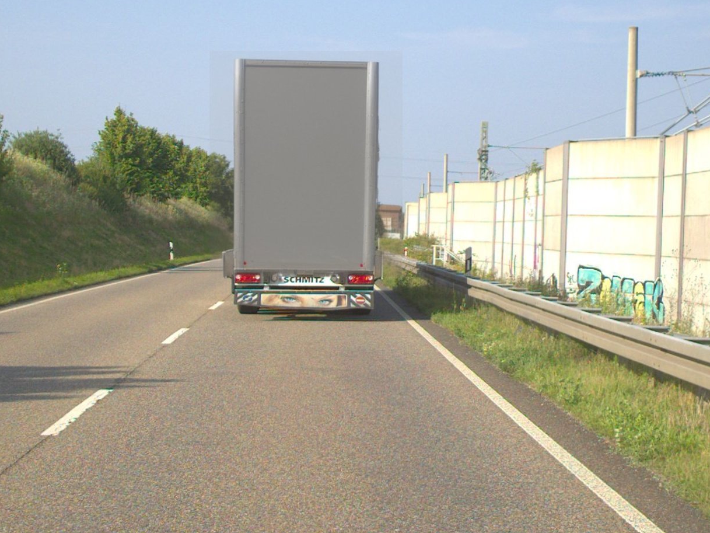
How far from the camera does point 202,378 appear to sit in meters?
20.3

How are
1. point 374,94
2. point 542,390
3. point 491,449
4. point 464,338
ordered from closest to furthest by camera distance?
point 491,449
point 542,390
point 464,338
point 374,94

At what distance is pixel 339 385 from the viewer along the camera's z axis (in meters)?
19.6

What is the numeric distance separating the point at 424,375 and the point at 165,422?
18.8 feet

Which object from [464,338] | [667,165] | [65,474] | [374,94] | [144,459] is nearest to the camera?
[65,474]

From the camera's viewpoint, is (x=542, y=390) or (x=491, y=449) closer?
(x=491, y=449)

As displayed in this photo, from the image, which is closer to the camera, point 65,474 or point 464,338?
point 65,474

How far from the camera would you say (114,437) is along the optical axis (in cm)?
1463

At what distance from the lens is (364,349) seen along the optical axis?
84.5 ft

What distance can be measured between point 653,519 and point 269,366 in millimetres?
11966

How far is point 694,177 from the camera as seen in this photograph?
4916 centimetres

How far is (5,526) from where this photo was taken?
33.9ft

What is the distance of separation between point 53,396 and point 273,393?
81.5 inches

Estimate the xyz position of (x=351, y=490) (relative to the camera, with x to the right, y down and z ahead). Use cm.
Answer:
(-2, 131, 1182)

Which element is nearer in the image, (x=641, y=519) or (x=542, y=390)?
(x=641, y=519)

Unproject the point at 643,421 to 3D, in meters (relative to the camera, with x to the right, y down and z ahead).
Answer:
(2.14, 1.14, 14.87)

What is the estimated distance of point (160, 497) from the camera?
11.4 metres

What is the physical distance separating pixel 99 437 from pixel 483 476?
336 centimetres

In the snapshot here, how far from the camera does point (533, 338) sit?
25.8 metres

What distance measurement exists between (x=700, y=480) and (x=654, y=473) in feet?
2.55

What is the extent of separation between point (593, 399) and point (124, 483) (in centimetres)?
596

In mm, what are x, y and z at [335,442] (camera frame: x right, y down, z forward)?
(-142, 1264, 14450)

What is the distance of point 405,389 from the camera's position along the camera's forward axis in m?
19.3
